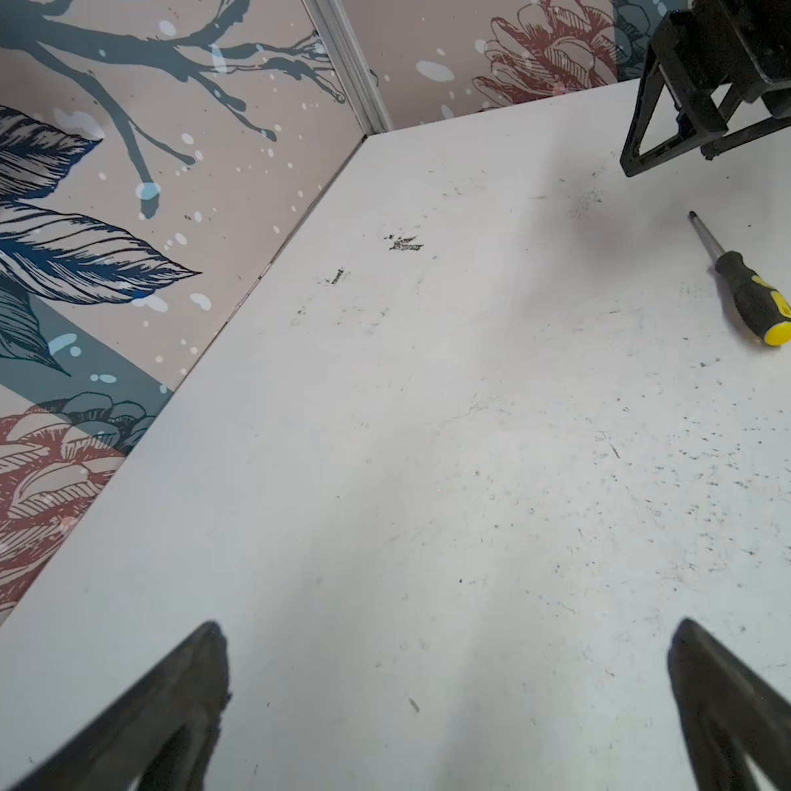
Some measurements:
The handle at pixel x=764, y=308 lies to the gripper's right.
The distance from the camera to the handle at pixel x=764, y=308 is 29.5 cm.
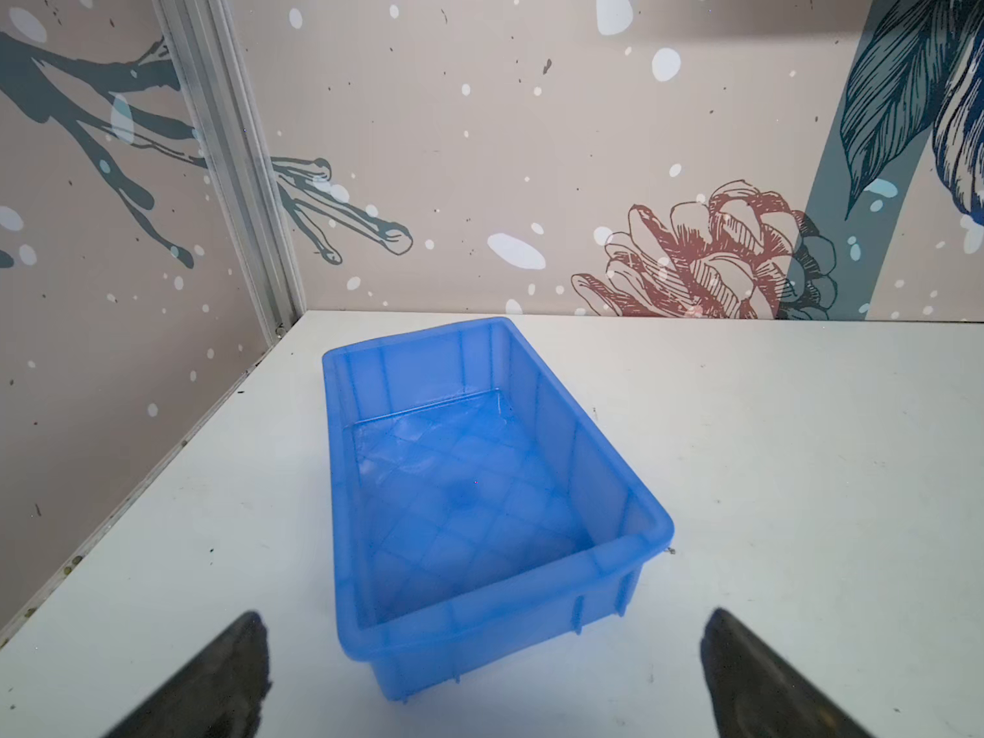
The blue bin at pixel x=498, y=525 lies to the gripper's right.
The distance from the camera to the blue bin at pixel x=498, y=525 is 24.7 cm.
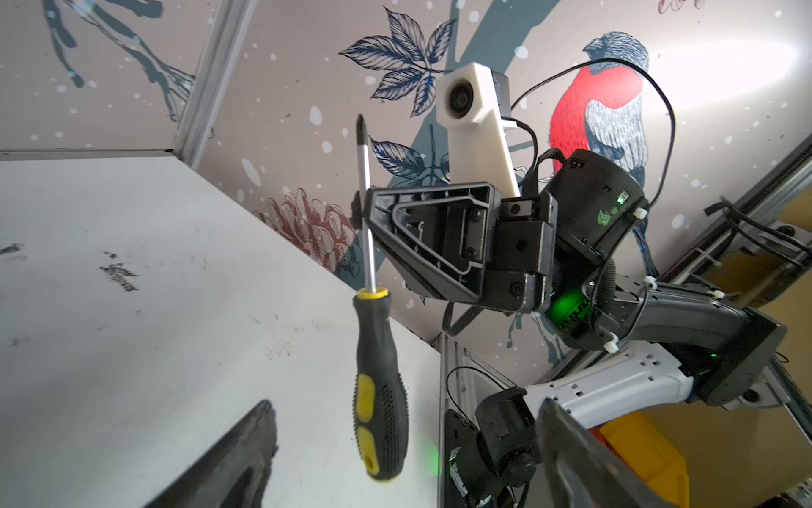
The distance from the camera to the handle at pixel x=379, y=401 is 12.4 cm.
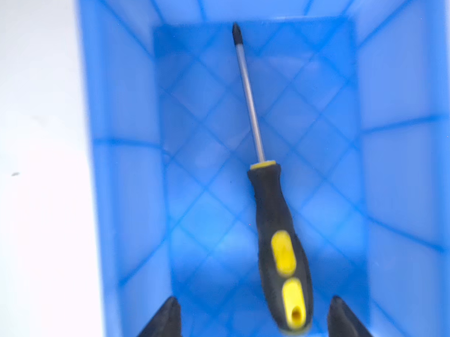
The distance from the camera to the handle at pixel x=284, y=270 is 12.2 cm.
